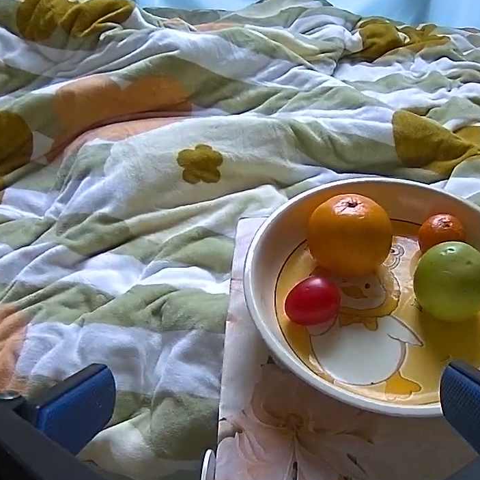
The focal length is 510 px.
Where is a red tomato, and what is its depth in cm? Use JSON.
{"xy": [311, 302], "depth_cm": 30.6}
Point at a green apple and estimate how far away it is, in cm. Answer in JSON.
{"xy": [452, 280], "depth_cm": 29.2}
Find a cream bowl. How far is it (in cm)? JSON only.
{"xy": [259, 280], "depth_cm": 31.8}
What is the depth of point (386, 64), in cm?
103.3
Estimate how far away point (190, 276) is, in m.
0.596
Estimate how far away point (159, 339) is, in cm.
52.1
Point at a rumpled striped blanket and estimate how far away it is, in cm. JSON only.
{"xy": [72, 156], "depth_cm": 74.4}
